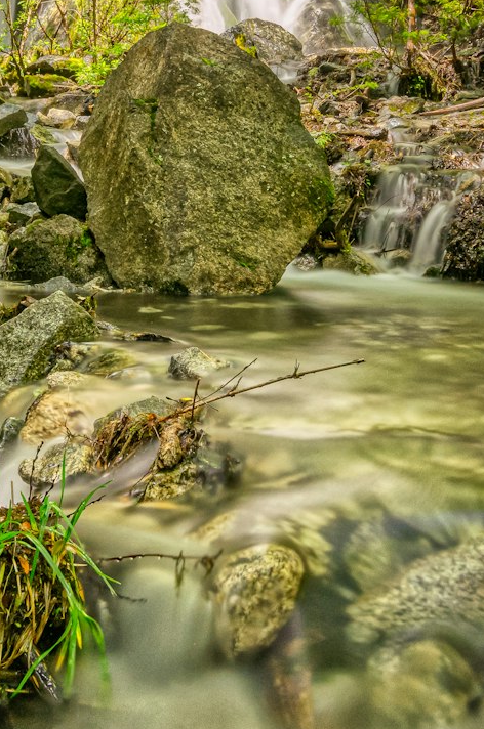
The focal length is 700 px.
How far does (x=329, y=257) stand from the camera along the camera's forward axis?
26.5ft

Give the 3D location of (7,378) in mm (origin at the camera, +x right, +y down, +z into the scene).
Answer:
(-1134, 60, 3297)

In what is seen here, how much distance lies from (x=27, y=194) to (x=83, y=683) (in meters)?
7.44

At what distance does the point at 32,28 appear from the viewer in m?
15.3

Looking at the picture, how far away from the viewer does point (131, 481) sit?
2.43 metres

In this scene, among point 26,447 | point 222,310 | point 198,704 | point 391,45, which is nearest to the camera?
point 198,704

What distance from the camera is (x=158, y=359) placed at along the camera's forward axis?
12.2ft

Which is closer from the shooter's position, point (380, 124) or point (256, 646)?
point (256, 646)

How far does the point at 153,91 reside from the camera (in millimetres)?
5853

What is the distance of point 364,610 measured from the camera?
1931 mm

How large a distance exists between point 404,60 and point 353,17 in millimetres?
5327

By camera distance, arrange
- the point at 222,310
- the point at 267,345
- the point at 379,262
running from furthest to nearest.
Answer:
1. the point at 379,262
2. the point at 222,310
3. the point at 267,345

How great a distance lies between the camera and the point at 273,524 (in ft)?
7.28

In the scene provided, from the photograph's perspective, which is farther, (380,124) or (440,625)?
(380,124)

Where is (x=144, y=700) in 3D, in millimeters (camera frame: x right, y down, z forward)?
(-237, 783, 1695)

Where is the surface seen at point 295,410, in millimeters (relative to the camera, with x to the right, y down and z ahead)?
(231, 197, 3282)

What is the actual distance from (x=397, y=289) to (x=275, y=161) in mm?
1991

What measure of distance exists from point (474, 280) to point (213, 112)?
359 cm

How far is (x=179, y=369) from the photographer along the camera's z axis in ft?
11.5

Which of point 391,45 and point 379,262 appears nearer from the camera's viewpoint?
point 379,262

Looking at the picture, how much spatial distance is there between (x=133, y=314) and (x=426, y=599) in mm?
3599

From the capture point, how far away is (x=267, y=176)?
598 centimetres

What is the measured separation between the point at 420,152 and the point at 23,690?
9820mm
